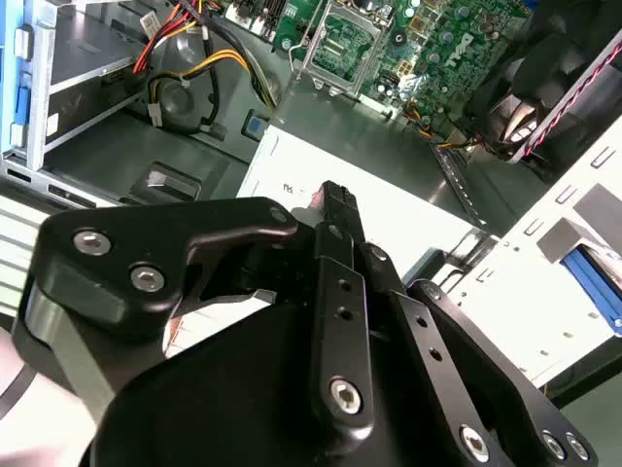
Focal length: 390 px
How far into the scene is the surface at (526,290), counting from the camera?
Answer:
0.447 metres
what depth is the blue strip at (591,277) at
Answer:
0.333 metres
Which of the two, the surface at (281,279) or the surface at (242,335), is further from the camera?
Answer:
The surface at (281,279)
